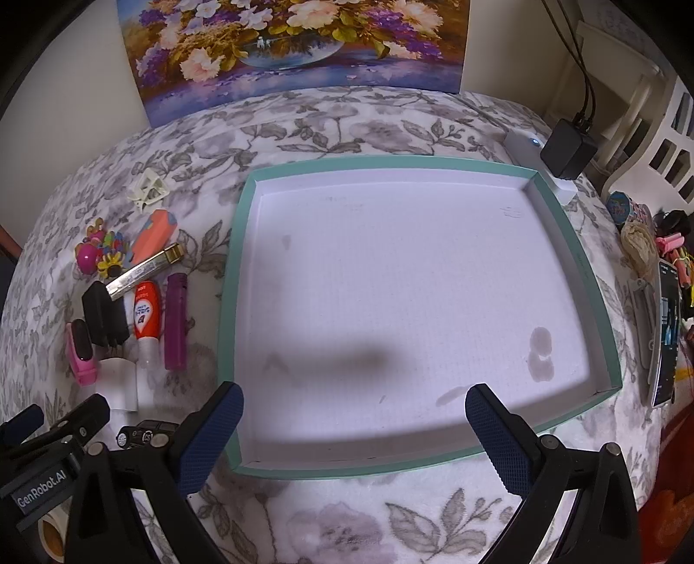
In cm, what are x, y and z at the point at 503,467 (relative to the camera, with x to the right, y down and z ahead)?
(5.2, 5.5, 6.8)

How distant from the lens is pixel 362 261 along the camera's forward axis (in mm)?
198

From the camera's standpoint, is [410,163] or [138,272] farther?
[410,163]

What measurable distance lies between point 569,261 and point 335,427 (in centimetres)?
25.0

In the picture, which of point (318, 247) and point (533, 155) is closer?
point (318, 247)

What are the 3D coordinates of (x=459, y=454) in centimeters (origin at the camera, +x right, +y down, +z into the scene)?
(6.1, 8.4, 12.5)

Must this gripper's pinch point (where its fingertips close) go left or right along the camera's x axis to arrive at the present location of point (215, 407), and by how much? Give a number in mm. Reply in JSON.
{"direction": "left", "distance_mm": 50}

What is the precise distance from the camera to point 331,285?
190 millimetres

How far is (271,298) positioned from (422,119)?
0.29 metres

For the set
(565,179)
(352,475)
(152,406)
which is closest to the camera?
(352,475)

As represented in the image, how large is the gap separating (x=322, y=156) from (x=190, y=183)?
15.8 cm

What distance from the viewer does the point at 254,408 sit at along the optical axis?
159 millimetres

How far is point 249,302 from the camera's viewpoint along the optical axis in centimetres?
18.6

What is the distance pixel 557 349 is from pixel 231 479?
0.865ft

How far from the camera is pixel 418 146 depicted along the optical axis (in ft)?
0.84

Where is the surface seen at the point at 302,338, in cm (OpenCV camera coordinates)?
(-3.3, 2.2, 17.6)

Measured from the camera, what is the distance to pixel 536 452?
57 mm

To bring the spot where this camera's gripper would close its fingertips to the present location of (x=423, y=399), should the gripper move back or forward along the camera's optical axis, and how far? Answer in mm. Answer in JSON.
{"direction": "forward", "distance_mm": 30}

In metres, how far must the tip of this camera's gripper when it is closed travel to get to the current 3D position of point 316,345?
0.05

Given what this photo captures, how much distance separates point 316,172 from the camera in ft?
0.70

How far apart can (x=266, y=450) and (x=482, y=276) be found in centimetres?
20.1

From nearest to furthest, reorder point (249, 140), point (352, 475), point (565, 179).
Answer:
point (352, 475), point (565, 179), point (249, 140)

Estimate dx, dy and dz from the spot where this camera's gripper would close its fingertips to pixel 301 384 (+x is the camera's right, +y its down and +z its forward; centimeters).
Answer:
(-3.4, 1.4, 3.6)

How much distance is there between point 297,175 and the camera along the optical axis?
8.43 inches

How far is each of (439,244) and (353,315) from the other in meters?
0.09

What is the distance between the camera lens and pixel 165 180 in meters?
0.25
